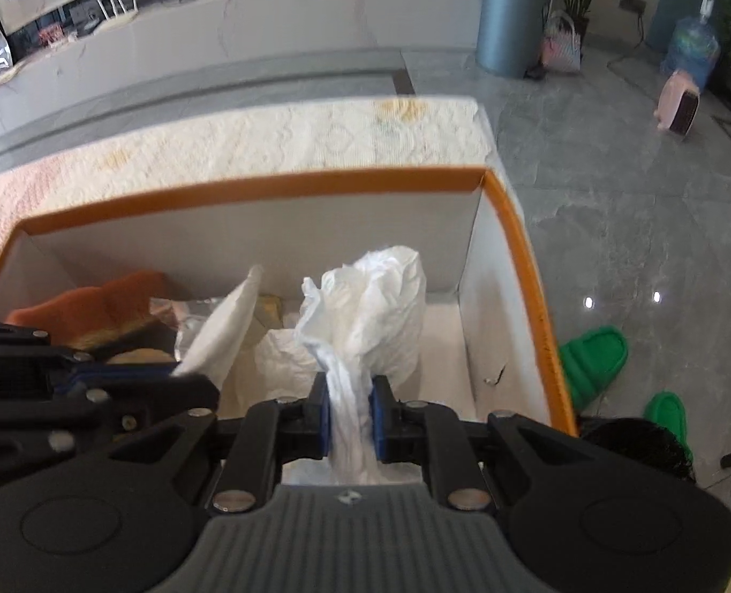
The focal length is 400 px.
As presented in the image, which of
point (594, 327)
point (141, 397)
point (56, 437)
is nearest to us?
point (56, 437)

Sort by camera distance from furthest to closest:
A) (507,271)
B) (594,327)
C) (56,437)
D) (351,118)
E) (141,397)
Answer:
(594,327) → (351,118) → (507,271) → (141,397) → (56,437)

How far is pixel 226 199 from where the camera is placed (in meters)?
0.19

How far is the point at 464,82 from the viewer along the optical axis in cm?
119.2

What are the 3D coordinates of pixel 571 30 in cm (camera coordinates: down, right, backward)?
(-98.8, 78.4, -111.5)

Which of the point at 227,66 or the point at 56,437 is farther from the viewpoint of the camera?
the point at 227,66

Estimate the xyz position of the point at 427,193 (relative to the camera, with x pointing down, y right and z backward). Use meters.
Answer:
(-0.052, 0.031, -0.197)

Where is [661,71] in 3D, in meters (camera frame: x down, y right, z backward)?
(-1.124, 1.521, -1.379)

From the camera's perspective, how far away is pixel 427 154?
35.1 cm

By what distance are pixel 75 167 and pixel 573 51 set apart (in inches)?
62.36

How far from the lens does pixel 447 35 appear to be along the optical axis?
1.27 m

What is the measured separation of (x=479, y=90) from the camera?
1166mm

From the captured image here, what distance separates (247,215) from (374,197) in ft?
0.21

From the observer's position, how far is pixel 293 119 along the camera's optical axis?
1.281 ft

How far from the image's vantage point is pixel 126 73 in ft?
4.15

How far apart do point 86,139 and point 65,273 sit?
1377mm

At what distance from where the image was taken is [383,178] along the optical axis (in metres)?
0.19

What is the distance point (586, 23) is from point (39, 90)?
241.1 centimetres

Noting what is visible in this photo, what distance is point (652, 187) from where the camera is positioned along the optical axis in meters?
0.93

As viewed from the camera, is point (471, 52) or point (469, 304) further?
point (471, 52)

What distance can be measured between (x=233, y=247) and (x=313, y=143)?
0.20 metres

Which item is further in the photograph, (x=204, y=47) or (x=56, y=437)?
(x=204, y=47)

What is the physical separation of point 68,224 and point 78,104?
5.892 ft
